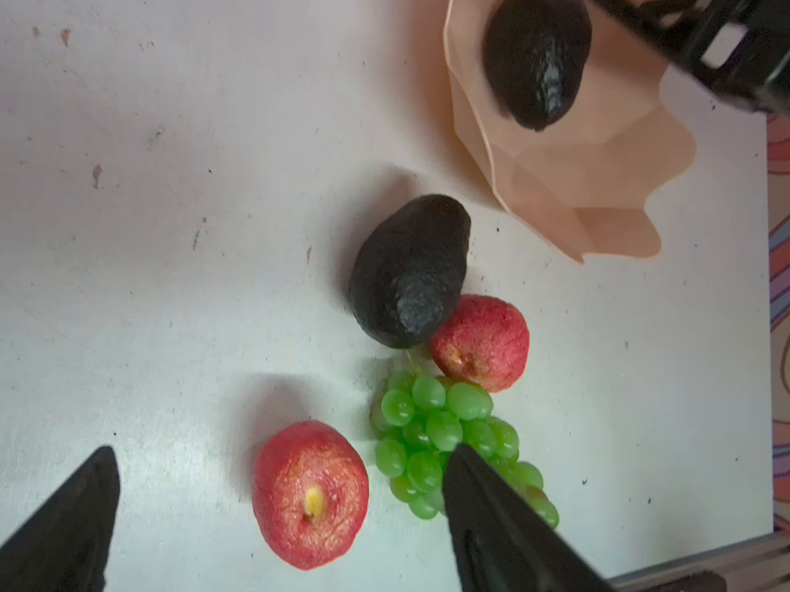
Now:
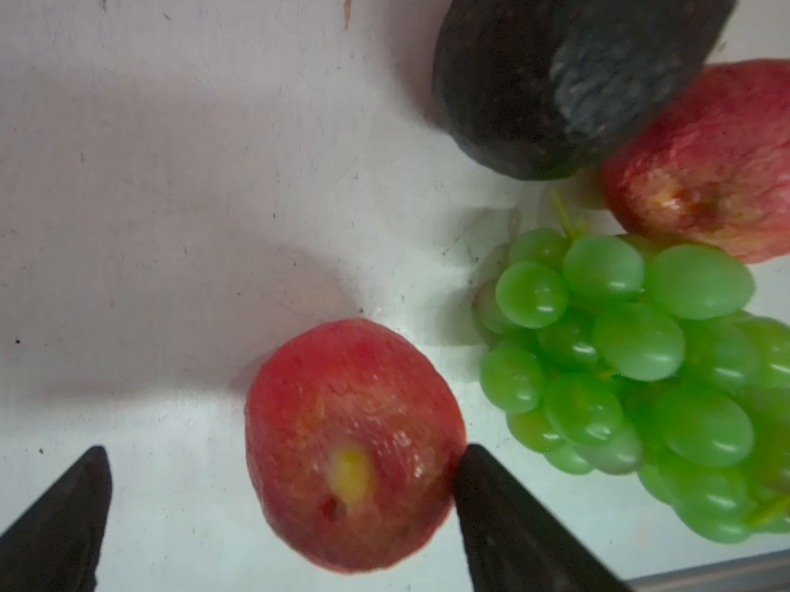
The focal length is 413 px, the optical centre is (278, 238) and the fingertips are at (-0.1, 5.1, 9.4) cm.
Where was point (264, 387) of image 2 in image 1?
[269, 454]
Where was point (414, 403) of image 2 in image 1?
[346, 465]
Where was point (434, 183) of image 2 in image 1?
[349, 343]
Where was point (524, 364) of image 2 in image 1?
[396, 448]
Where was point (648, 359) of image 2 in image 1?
[448, 439]
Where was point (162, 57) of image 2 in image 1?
[218, 273]
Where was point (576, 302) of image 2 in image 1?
[418, 411]
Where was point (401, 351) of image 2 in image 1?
[338, 436]
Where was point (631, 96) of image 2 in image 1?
[427, 319]
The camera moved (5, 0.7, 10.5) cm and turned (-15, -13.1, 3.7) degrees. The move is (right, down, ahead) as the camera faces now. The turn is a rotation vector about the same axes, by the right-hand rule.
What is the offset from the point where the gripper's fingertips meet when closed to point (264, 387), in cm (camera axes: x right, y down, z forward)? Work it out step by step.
Same point in image 1: (269, 454)
Lens distortion: small
Without the rotation = (269, 454) rotated by (15, 13.1, -3.7) degrees = (371, 331)
Shift in x = 371 - 264 = 107 px
Pixels from centre = 371 - 278 = 93 px
Depth = (focal length · move right - pixels from centre · move ahead) / shift = (413 · 5 - 93 · 10.5) / 107 = (2065 - 976.5) / 107 = 1088.5 / 107 = 10.2 cm
Right of the camera ≈ -0.3 cm
Down from the camera ≈ 3.4 cm
From the fingertips = (right, down, depth) - fingertips = (-0.3, 3.4, 10.2) - (-0.1, 5.1, 9.4) = (-0.2, -1.7, 0.8) cm
Would the fingertips close on that exact spot? maybe
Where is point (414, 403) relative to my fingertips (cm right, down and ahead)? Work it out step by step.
Same point in image 1: (346, 465)
Lens distortion: small, but non-square pixels can throw off triangulation
Depth by eye ≈ 9.4 cm
Right of the camera ≈ 3.1 cm
Down from the camera ≈ 3.5 cm
From the fingertips = (right, down, depth) - fingertips = (3.1, 3.5, 9.4) - (-0.1, 5.1, 9.4) = (3.2, -1.6, 0.0) cm
Would the fingertips close on that exact spot? maybe
